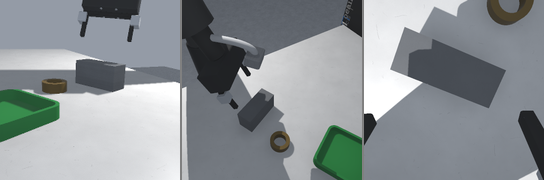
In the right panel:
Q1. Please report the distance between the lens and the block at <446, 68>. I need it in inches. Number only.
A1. 6.0

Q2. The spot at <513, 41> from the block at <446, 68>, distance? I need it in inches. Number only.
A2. 4.1

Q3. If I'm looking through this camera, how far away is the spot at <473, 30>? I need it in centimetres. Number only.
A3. 19.8

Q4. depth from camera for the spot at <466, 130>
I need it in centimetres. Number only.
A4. 22.1

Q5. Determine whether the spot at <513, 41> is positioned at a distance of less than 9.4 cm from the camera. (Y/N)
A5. N

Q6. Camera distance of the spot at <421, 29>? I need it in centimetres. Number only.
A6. 19.8

